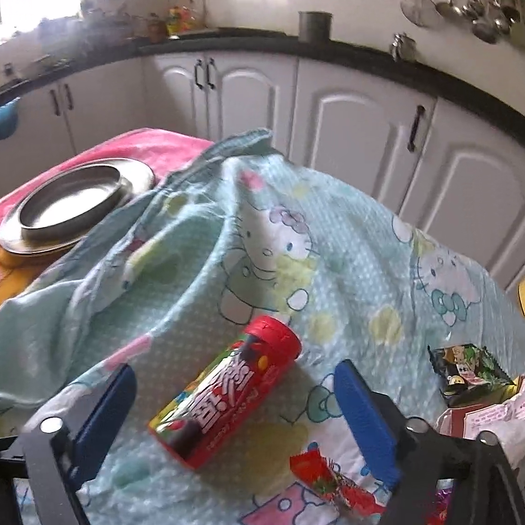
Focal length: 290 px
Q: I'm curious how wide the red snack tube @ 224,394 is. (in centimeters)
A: ~3.3 cm
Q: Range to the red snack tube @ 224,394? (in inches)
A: ~5.3 in
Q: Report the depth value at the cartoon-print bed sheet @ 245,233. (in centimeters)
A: ~22.8 cm
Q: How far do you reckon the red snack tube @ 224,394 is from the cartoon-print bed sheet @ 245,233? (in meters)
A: ~0.137 m
